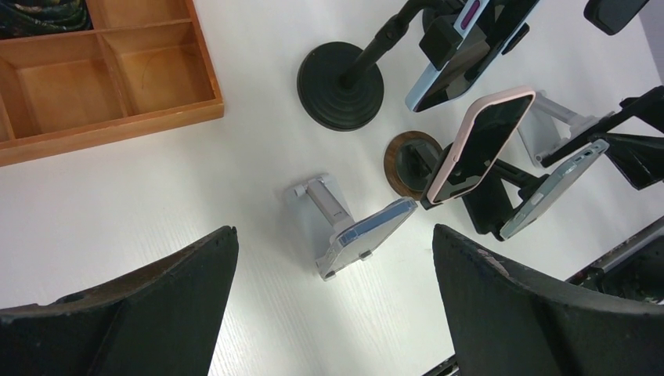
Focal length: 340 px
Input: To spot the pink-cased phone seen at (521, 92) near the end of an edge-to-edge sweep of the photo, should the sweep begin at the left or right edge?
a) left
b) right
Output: a) left
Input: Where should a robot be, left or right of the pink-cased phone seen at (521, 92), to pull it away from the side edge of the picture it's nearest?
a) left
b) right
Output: a) left
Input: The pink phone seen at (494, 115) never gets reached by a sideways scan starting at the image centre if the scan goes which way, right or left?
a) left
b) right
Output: a) left
